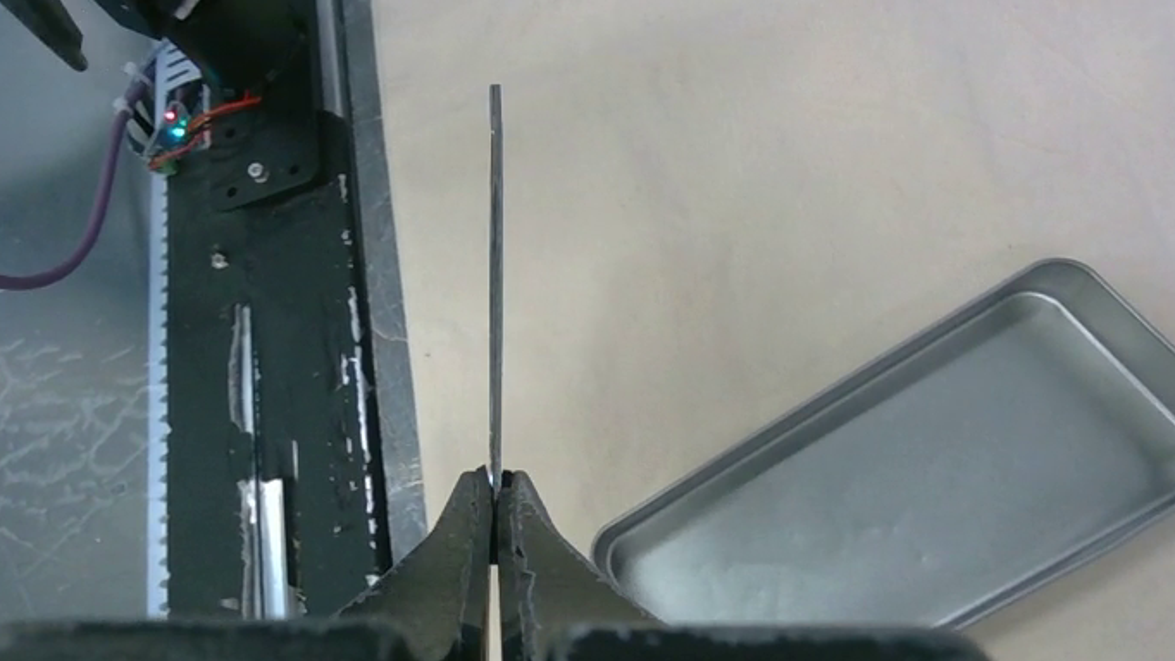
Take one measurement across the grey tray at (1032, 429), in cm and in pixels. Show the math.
Actual size: about 9.5 cm
Edge pixels: (853, 376), (991, 610)
Apparent size = sqrt((991 - 853)^2 + (610 - 376)^2) = 272 px
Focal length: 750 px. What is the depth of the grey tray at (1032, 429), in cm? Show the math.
Depth = focal length * actual size / apparent size = 750 * 9.5 / 272 = 26.2 cm
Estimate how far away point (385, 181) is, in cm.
39.2
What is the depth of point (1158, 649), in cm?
23.8
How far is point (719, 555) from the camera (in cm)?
28.9
